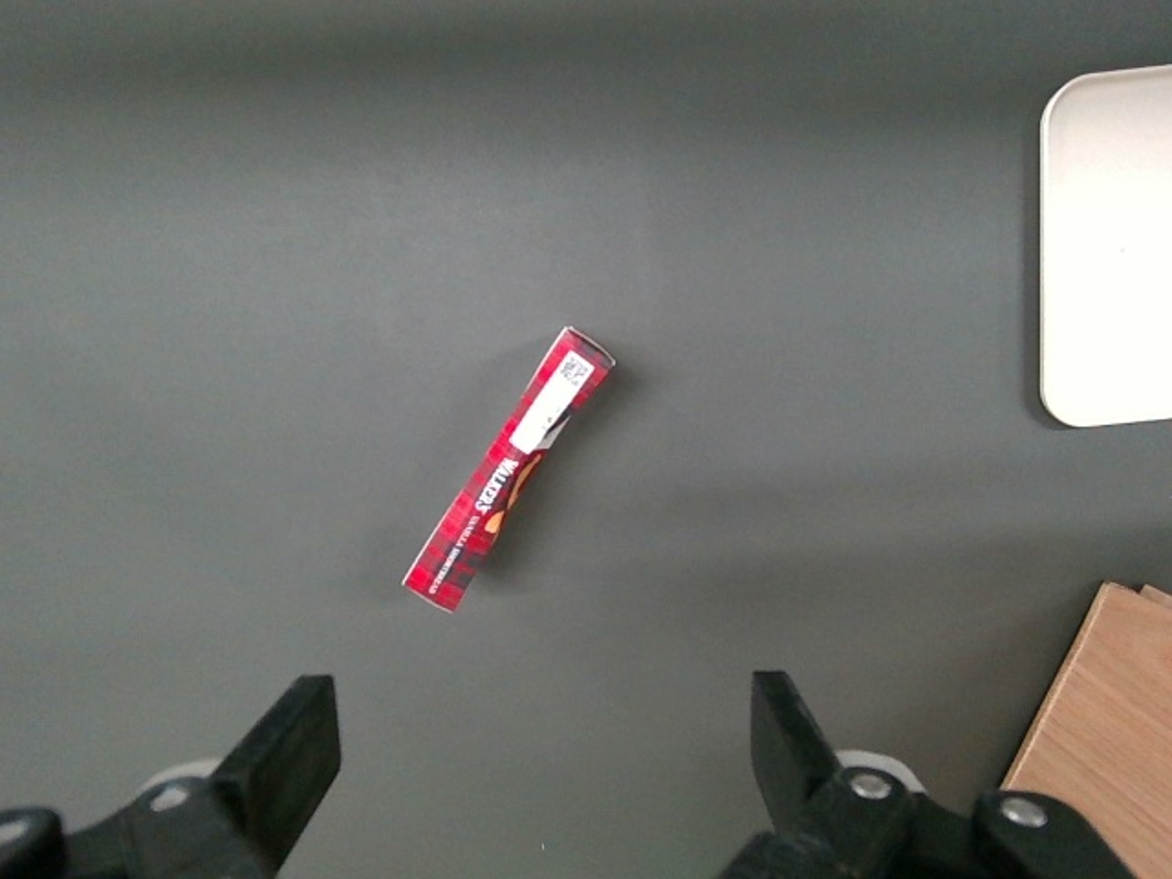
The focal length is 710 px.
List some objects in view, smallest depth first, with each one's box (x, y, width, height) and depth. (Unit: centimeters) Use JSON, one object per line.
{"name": "red plaid box", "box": [403, 328, 212, 284], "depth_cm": 48.4}
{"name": "white plastic tray", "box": [1040, 66, 132, 361], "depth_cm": 54.4}

